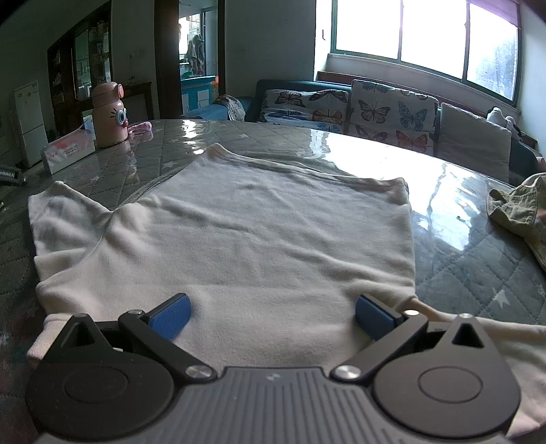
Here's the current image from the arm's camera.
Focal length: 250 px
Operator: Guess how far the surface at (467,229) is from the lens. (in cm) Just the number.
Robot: 23.5
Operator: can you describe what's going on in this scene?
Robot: a cream-coloured piece of clothing is spread out on a dark, shiny surface, with a black gripper in front of it. a pink bottle-like item and a small box sit toward the back left. behind that there's a sofa with cushions and large bright windows.
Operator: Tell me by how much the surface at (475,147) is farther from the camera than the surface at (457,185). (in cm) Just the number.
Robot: 87.6
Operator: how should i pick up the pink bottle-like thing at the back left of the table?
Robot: grip its sides, keep it upright
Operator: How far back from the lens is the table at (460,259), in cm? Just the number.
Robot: 19.5
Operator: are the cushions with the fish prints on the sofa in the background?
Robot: there are patterned cushions on the sofa, but the prints are butterflies, not fish.
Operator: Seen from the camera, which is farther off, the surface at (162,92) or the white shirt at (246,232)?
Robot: surface at (162,92)
